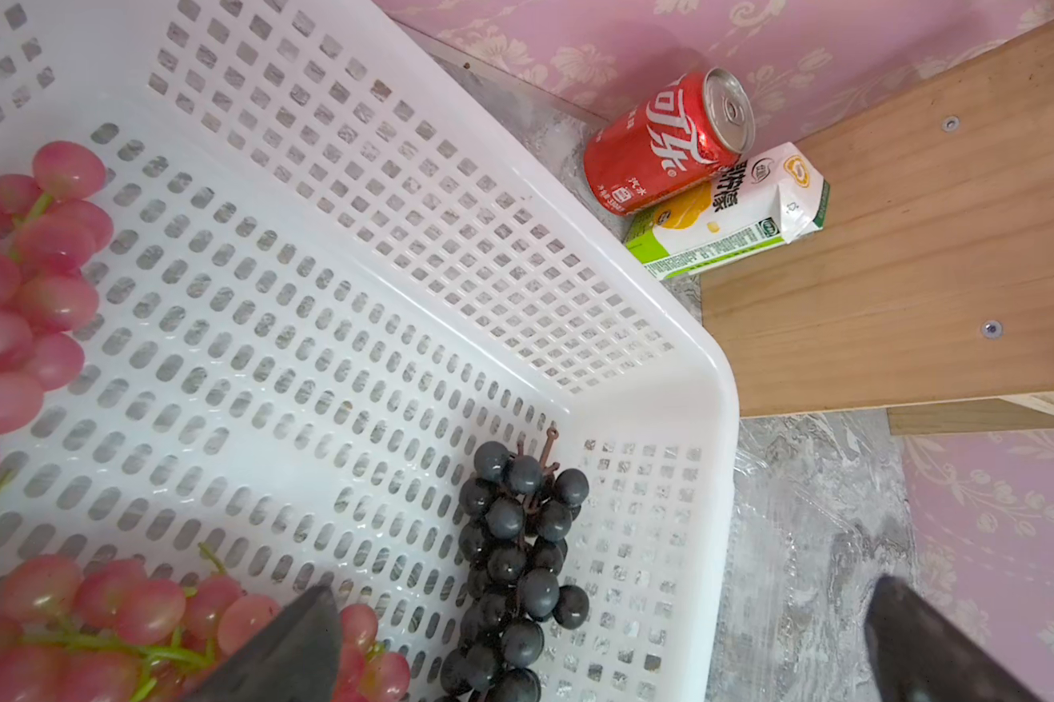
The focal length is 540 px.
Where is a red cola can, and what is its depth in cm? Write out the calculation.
Location: (665, 145)
Edges: (588, 185), (748, 99)
Apparent size = √((748 - 588)² + (185 - 99)²) = 182 px
Actual size ≈ 12.2 cm
Depth = focal length · actual size / apparent size = 540 · 12.2 / 182 = 36.2 cm
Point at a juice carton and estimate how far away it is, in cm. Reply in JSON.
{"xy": [734, 215], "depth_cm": 35.5}
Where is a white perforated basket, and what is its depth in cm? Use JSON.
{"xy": [309, 204], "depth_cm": 25.4}
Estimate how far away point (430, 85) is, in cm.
20.6
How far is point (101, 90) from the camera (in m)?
0.21
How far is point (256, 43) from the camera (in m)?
0.20
